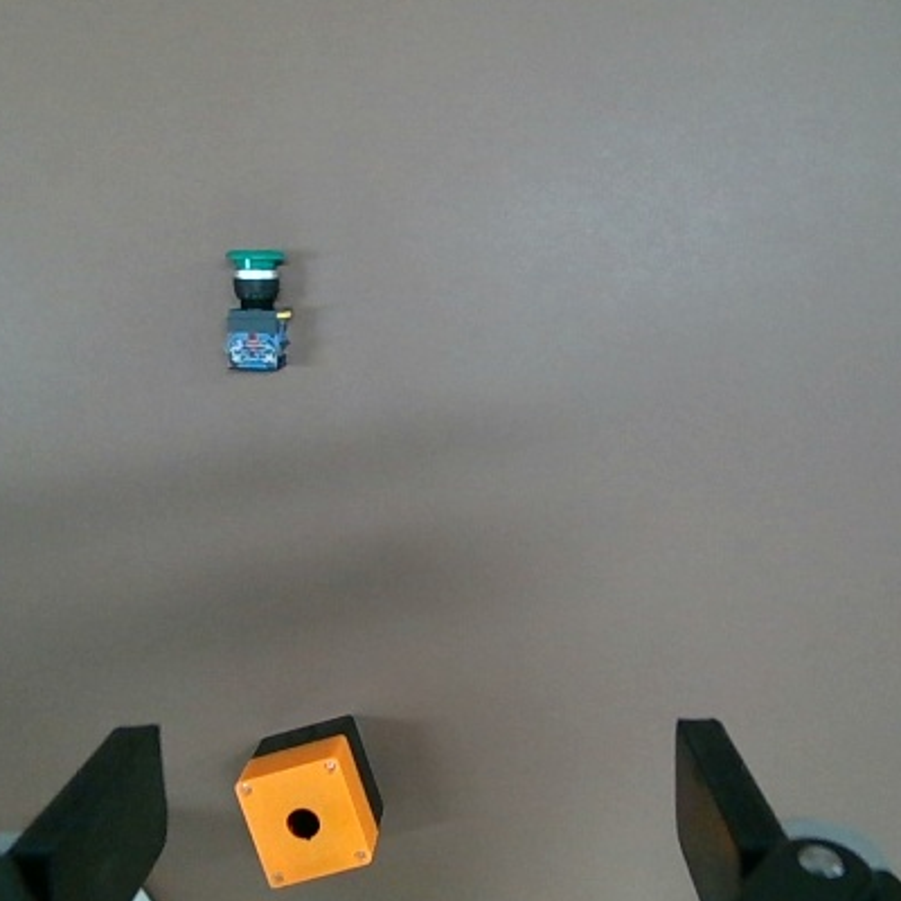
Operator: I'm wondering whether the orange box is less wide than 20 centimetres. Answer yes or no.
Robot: yes
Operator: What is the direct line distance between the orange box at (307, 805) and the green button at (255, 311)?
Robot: 32.7 centimetres
